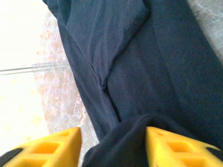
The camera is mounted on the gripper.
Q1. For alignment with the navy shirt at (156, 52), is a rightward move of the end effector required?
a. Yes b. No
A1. a

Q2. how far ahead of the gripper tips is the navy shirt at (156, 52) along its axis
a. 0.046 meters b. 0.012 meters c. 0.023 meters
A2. a

